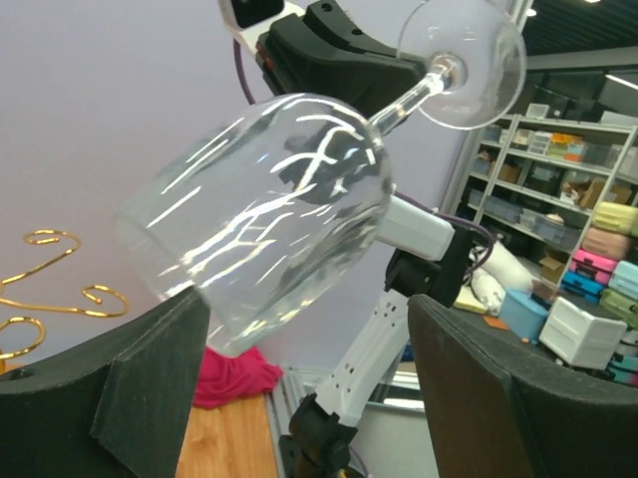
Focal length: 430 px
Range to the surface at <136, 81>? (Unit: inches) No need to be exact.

27 inches

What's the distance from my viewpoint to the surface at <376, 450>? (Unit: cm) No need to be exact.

77 centimetres

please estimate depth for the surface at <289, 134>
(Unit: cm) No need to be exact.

13 centimetres

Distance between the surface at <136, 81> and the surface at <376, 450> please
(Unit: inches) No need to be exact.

30 inches

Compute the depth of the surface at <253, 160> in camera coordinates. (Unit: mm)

128 millimetres

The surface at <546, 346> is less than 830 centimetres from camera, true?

yes

